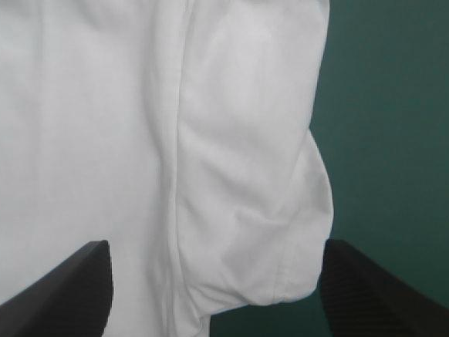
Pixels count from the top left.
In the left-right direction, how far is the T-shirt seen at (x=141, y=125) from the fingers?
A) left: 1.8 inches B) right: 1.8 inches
A) left: 1.8 inches
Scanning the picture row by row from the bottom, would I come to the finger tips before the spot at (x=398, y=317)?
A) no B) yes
A) no
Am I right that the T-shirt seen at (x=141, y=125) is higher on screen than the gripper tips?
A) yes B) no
A) yes
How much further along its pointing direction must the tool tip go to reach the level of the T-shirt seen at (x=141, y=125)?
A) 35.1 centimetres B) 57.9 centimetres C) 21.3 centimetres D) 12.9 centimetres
D) 12.9 centimetres
